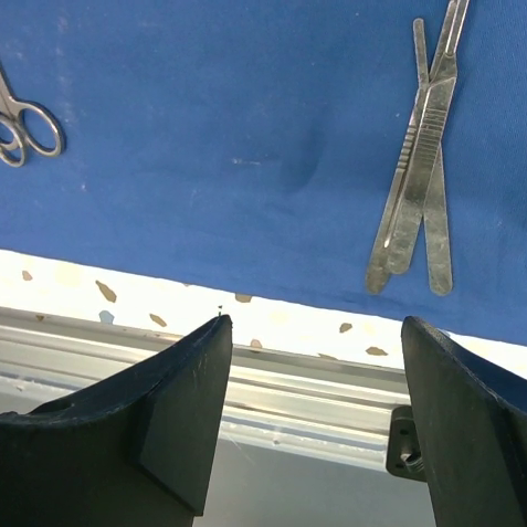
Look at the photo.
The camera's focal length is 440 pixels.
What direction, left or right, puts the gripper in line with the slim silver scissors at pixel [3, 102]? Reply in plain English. I'd say left.
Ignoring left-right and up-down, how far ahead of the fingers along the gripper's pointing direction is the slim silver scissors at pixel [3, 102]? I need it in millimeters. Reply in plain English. Something like 117 millimetres.
